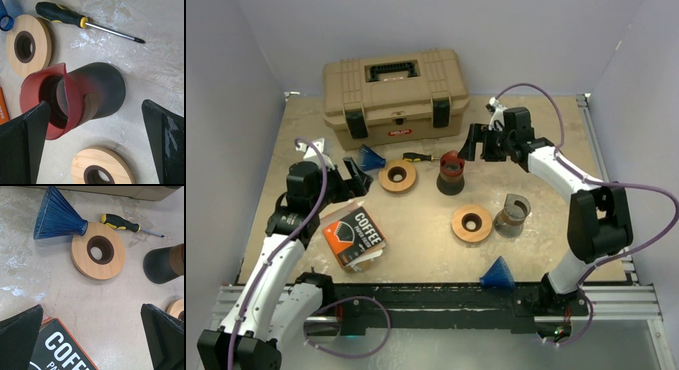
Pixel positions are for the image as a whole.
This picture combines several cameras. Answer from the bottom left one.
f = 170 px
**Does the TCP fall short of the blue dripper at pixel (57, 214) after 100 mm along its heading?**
yep

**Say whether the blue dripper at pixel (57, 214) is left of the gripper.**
yep

